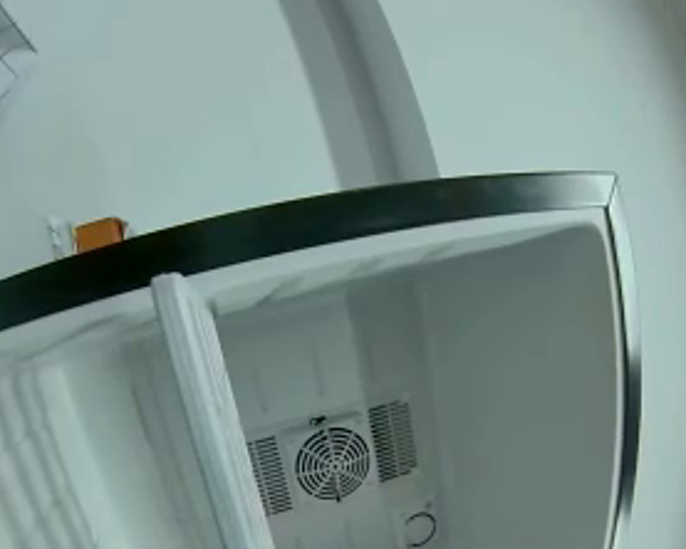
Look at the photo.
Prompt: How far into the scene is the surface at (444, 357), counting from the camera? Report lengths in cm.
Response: Around 39.7 centimeters

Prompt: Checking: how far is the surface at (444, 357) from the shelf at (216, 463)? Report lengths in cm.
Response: Around 34.3 centimeters

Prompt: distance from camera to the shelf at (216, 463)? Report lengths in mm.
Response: Around 86 millimeters

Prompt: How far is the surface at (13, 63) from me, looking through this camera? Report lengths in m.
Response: Around 0.615 meters

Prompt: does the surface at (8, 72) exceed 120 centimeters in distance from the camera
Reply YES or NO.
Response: NO

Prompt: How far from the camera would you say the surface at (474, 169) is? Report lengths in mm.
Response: Around 887 millimeters

